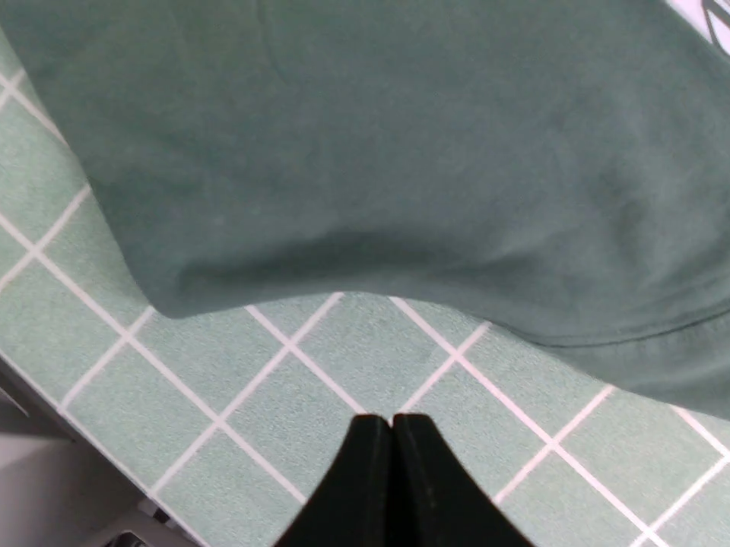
point-to-point distance point (641,292)–point (700,168) (mm) = 49
point (76,61) distance to camera (mm) = 260
est. distance point (435,416) to point (76,61) (mm) = 189
lens-to-point (700,168) distance (mm) = 247
additional distance point (84,512) beyond point (641,292) (mm) = 229
camera range to point (410,497) (mm) = 87
